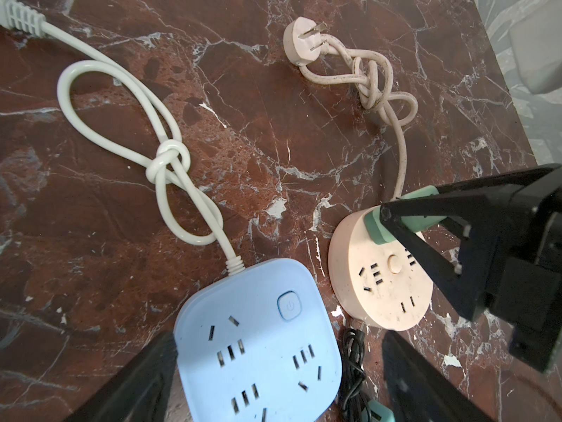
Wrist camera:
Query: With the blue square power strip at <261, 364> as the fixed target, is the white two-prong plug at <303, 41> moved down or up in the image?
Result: down
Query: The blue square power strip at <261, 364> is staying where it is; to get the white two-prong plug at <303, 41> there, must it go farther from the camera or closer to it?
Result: closer
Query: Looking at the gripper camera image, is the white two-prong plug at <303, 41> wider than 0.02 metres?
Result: yes
